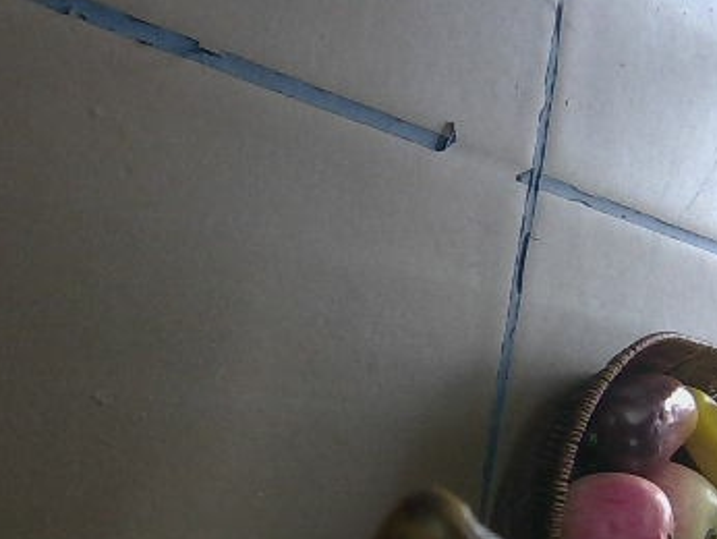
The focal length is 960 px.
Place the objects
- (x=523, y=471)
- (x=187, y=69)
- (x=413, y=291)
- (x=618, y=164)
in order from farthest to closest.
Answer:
(x=618, y=164)
(x=523, y=471)
(x=413, y=291)
(x=187, y=69)

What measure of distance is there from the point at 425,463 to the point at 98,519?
0.217 meters

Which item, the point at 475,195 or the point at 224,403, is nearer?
the point at 224,403

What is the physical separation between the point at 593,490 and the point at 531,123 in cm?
23.8

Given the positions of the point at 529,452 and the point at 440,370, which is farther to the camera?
the point at 529,452

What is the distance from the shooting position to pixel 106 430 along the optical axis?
0.424 meters

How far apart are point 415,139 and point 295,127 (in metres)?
0.089

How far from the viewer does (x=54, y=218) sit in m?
0.400

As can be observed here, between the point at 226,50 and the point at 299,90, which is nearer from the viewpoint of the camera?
the point at 226,50

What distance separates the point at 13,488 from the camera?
394mm

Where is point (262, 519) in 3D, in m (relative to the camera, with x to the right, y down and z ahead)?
(-0.049, 0.128, 0.489)

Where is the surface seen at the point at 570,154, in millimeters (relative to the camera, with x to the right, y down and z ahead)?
(143, -78, 657)

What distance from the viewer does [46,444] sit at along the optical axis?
404 mm

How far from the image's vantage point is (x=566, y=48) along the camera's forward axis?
64.4 cm

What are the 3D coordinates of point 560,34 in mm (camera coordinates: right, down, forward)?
(132, -154, 638)

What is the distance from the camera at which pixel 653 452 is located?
640 millimetres

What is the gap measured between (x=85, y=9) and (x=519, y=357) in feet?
1.172

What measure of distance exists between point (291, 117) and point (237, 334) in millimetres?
112

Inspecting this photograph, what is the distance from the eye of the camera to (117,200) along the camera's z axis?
420 millimetres

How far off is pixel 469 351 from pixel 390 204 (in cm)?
11.5

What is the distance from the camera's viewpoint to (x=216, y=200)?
17.98 inches

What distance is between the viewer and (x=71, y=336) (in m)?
0.409

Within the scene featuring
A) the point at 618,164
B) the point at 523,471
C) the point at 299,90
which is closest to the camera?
the point at 299,90
